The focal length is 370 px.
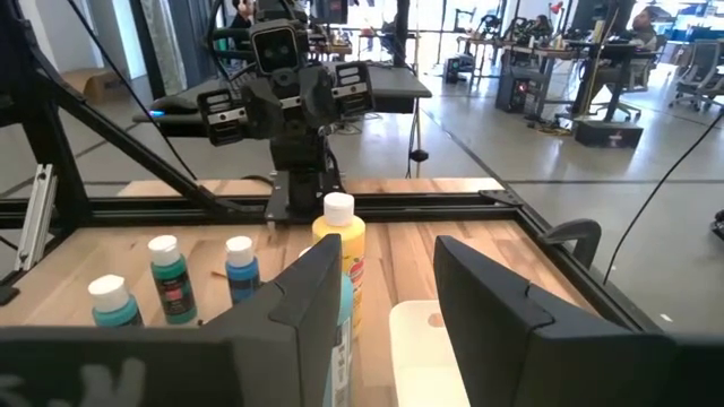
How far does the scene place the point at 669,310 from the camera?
66.30 inches

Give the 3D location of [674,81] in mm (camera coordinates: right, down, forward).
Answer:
(4100, -1600, 4709)

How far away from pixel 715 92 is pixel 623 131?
168.3 cm

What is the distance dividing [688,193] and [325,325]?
12.307 feet

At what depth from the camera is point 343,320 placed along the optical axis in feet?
0.842

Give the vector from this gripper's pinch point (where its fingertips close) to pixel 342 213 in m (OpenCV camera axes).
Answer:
(-0.025, -0.012, 0.211)

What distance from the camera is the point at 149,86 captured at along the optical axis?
464.1 centimetres

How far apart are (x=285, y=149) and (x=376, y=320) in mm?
278

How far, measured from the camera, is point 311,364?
0.067 m

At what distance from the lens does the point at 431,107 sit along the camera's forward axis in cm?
502.5

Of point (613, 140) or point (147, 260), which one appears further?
point (613, 140)

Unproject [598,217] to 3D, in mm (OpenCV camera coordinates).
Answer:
(1623, 83, 2457)

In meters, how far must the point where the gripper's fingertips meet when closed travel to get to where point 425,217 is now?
0.529

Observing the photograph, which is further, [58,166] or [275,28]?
[58,166]

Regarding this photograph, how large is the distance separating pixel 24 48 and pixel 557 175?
3.360 metres

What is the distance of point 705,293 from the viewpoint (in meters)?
1.793

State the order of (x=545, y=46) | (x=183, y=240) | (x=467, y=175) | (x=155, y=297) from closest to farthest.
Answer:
(x=155, y=297)
(x=183, y=240)
(x=467, y=175)
(x=545, y=46)

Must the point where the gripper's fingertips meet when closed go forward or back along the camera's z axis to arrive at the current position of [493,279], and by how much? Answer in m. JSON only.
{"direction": "back", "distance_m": 0.035}

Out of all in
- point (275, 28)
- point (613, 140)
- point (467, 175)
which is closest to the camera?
point (275, 28)

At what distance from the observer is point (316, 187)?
59.5 centimetres

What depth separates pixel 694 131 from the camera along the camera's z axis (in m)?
4.214

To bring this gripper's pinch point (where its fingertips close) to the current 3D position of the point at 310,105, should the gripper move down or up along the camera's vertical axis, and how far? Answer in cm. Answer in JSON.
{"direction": "up", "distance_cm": 11.1}

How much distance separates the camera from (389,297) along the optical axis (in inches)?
17.98

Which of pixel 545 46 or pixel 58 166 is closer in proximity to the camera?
pixel 58 166

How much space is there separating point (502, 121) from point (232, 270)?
15.803 feet

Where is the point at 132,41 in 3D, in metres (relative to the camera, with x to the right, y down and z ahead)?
(-2.799, -2.035, 4.503)

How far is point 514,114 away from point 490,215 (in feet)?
15.769
